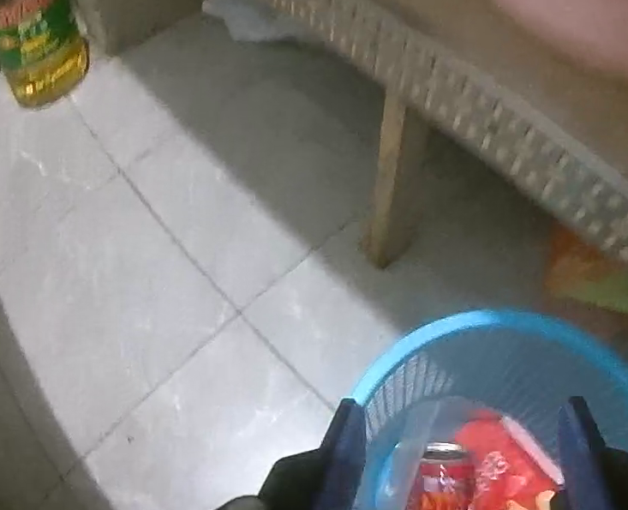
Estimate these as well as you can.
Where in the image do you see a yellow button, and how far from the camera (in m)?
not in this picture
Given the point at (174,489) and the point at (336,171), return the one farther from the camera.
the point at (336,171)
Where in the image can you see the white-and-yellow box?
not found
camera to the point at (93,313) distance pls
approx. 0.628 meters
